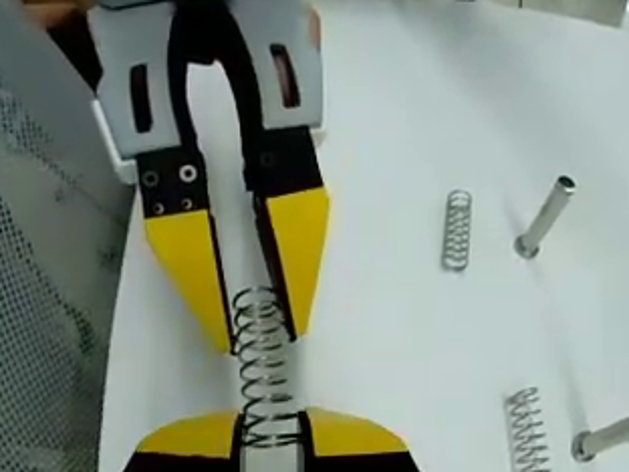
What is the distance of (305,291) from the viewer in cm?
13.6

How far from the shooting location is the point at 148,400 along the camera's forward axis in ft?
0.593

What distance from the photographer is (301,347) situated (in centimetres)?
20.2

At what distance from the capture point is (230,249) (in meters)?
0.237

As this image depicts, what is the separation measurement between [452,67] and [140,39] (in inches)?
12.87

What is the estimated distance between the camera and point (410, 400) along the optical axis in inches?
7.40

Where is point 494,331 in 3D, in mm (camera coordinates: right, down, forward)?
(97, 51, 211)

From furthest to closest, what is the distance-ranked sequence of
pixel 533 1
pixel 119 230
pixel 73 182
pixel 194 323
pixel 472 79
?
pixel 533 1 > pixel 472 79 > pixel 119 230 > pixel 73 182 > pixel 194 323

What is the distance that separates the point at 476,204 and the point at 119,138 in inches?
8.68

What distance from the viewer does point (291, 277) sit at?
135 millimetres

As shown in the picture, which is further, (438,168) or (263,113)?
(438,168)

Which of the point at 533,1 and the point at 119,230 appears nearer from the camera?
the point at 119,230

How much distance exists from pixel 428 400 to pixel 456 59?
33.1 centimetres

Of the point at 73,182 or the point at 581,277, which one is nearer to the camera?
the point at 581,277

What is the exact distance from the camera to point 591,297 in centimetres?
22.4

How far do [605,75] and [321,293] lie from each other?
46.1 cm

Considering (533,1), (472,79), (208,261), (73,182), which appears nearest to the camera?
(208,261)

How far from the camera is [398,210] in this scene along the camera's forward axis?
0.848 feet

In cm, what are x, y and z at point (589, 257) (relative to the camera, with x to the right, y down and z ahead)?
(18.5, 1.5, 24.2)

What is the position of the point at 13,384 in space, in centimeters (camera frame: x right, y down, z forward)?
(-16.8, 8.8, 18.9)

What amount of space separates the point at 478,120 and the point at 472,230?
12.0 centimetres

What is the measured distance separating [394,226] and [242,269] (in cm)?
9.2

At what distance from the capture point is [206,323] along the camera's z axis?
0.419 feet
